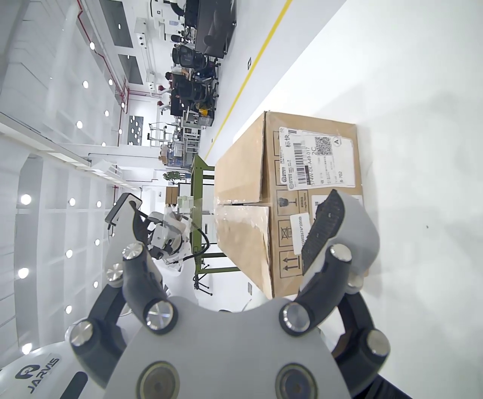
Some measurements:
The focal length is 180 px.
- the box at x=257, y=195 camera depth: 24 centimeters
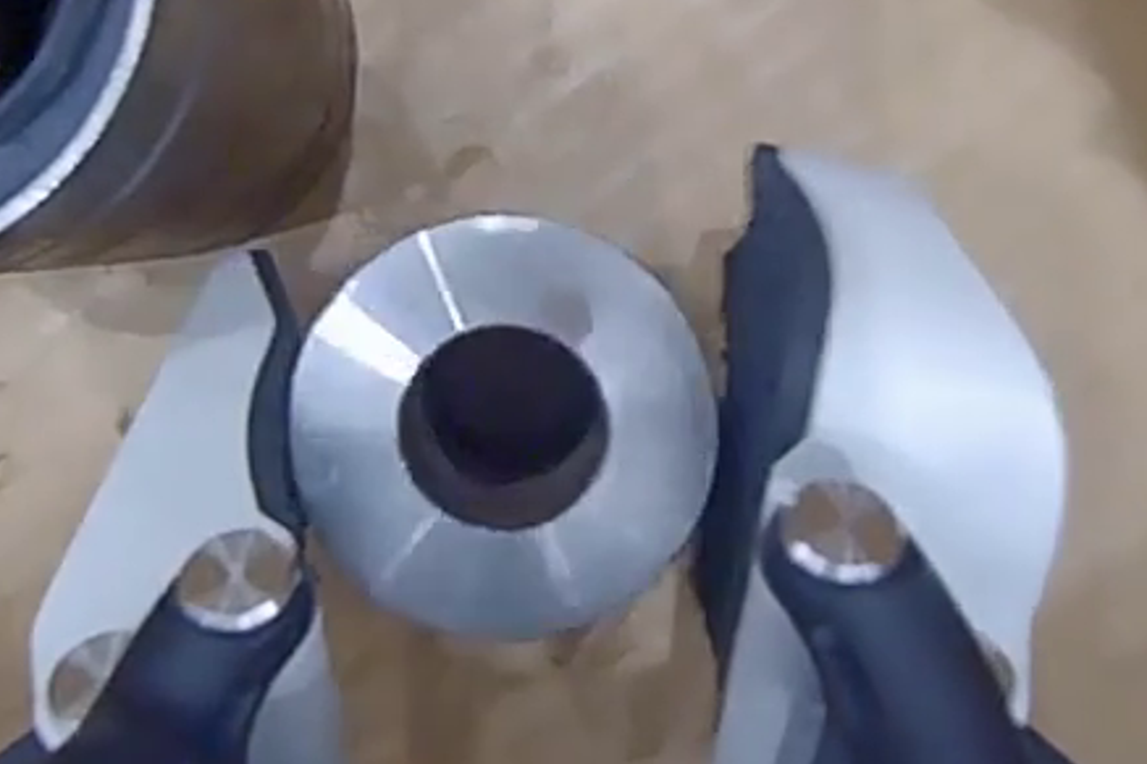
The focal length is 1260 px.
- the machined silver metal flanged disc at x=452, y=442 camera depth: 10 centimeters
